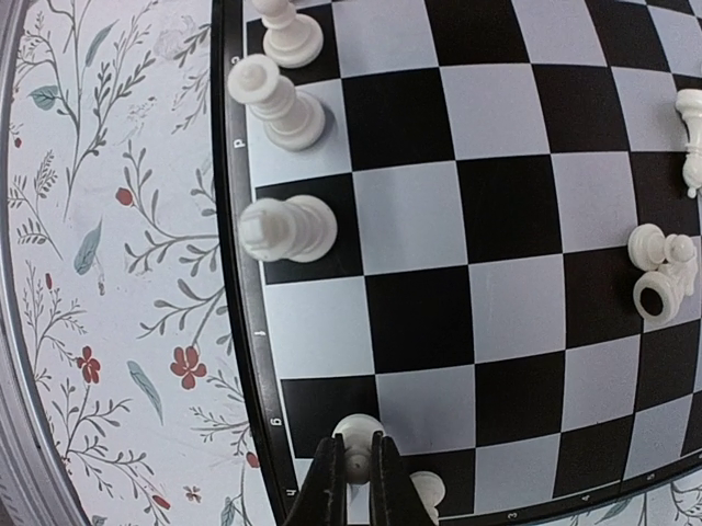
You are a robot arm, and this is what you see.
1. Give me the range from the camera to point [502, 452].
Roughly 11.1 centimeters from the viewpoint.
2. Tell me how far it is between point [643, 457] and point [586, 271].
8.7 centimeters
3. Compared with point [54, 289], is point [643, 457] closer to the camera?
Yes.
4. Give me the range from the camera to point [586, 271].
Somewhere near 10.4 centimeters.
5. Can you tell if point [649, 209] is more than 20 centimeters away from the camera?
No.
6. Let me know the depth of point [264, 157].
Maybe 11.4 centimeters.
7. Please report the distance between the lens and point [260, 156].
11.4 centimeters from the camera.
